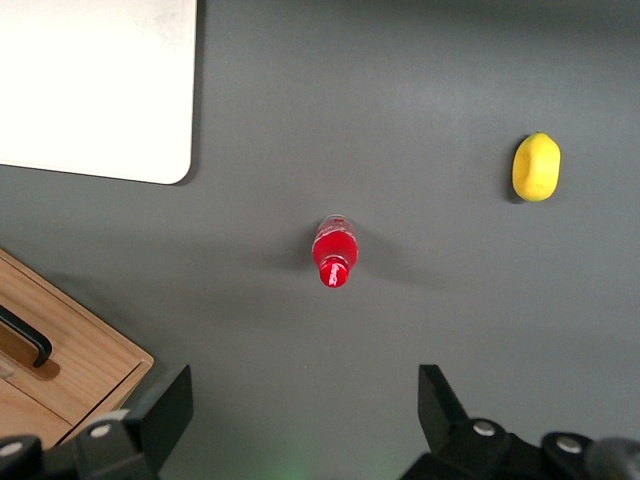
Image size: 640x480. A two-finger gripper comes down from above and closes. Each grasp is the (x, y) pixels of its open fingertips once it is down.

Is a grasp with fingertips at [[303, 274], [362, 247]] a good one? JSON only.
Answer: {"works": true}

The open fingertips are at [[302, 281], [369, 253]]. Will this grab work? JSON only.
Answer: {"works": true}

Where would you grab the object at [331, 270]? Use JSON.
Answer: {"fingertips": [[299, 251], [370, 270]]}

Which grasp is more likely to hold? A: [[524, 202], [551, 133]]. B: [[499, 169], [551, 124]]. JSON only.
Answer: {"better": "A", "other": "slips"}

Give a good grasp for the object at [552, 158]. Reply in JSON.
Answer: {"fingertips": [[505, 165], [560, 169]]}

